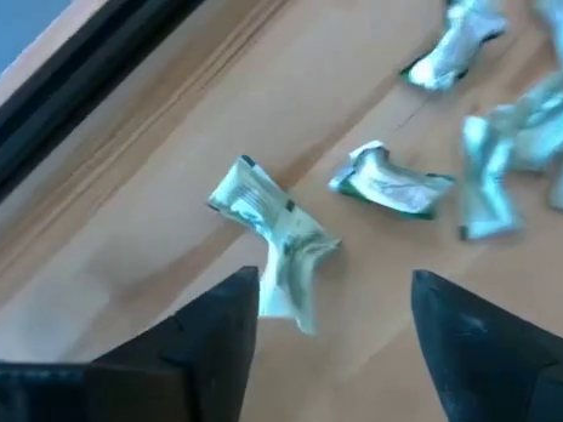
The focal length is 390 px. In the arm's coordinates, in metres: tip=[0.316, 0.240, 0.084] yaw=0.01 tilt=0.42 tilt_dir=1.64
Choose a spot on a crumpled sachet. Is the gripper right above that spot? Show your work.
Crumpled sachet: pixel (284, 297)
Where the gripper would land: (332, 272)
Error right in the image ~ -0.021 m
Error up in the image ~ -0.009 m
Image right, in the arm's axes = (cos(yaw), sin(yaw)) = (cos(0.01), sin(0.01)) = (1.000, 0.010)
Image up, in the arm's axes = (-sin(yaw), cos(yaw)) = (-0.010, 1.000)
Move = error right * image right + error up * image up = -0.021 * (1.000, 0.010) + (-0.009) * (-0.010, 1.000) = (-0.021, -0.009) m
Target = tip + move = (0.316, 0.240) + (-0.021, -0.009) = (0.295, 0.231) m
Distance to move = sqrt((-0.021)**2 + (-0.009)**2) = 0.023 m
Lined up (within 0.02 m)? 0.023 >= 0.02, so no
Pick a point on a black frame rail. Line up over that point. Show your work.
Black frame rail: pixel (60, 109)
Where the gripper would land: (332, 272)
Error right in the image ~ -0.127 m
Error up in the image ~ 0.077 m
Image right, in the arm's axes = (cos(yaw), sin(yaw)) = (cos(0.01), sin(0.01)) = (1.000, 0.010)
Image up, in the arm's axes = (-sin(yaw), cos(yaw)) = (-0.010, 1.000)
Move = error right * image right + error up * image up = -0.127 * (1.000, 0.010) + 0.077 * (-0.010, 1.000) = (-0.128, 0.076) m
Target = tip + move = (0.316, 0.240) + (-0.128, 0.076) = (0.188, 0.316) m
Distance to move = sqrt((-0.128)**2 + 0.076**2) = 0.149 m
Lined up before moving (within 0.02 m)? 0.149 >= 0.02, so no
